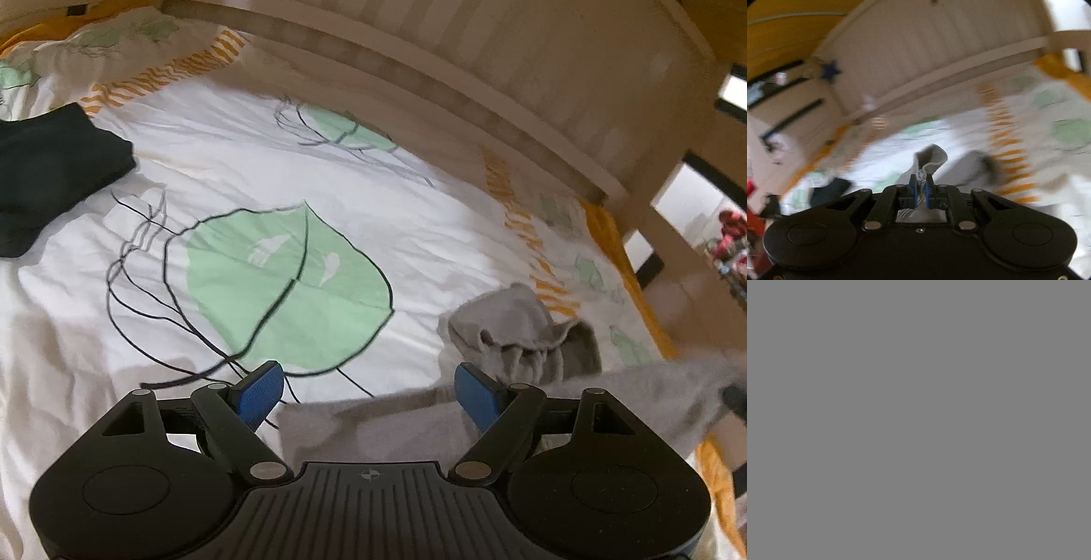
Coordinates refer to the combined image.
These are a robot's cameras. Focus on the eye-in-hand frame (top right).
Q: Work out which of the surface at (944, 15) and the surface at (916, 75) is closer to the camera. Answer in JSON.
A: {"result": "surface at (944, 15)"}
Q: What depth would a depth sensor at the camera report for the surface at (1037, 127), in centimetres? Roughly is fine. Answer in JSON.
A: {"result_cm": 40}
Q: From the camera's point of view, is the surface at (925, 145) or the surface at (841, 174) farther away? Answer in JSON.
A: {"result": "surface at (841, 174)"}
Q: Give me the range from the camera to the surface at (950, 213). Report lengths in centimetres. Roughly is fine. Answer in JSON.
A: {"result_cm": 7}
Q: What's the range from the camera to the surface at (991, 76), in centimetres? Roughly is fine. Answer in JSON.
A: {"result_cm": 89}
